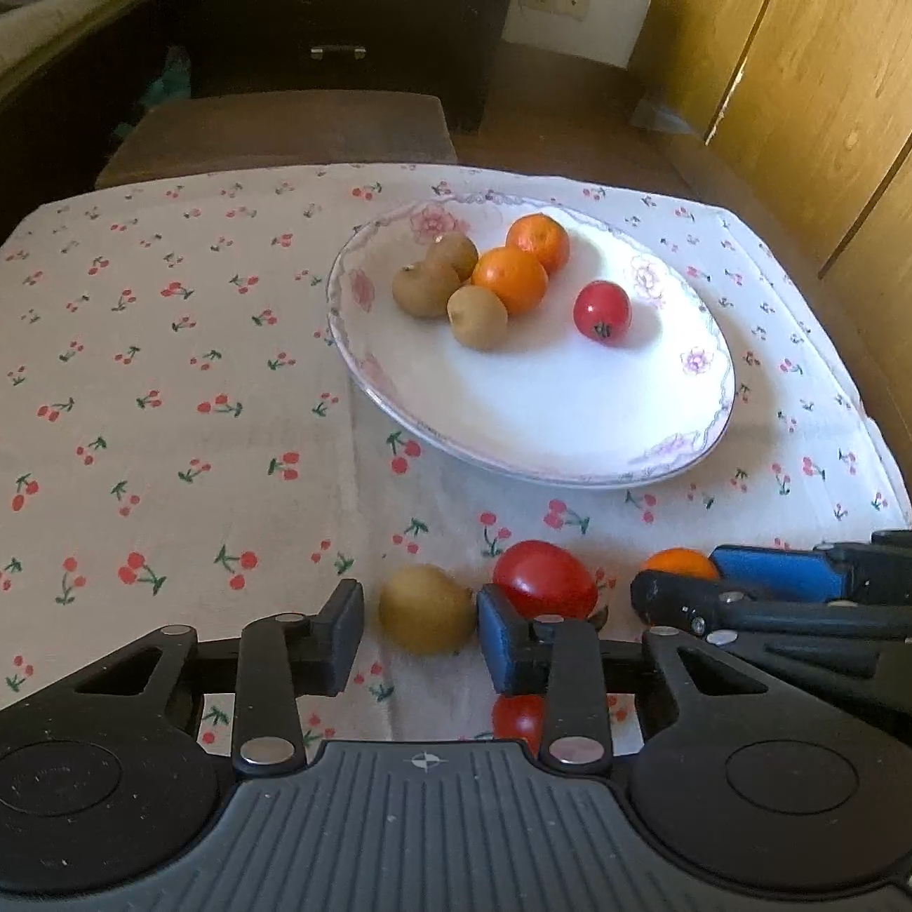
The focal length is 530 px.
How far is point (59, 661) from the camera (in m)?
0.144
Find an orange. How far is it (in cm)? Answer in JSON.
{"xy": [679, 561], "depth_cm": 16.5}
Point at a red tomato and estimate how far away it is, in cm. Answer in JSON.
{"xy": [544, 578], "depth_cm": 15.2}
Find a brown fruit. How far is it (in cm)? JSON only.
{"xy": [426, 609], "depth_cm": 14.6}
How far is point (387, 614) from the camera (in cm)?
15.1
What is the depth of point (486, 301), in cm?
21.6
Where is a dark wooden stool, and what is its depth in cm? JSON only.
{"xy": [285, 133], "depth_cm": 33.8}
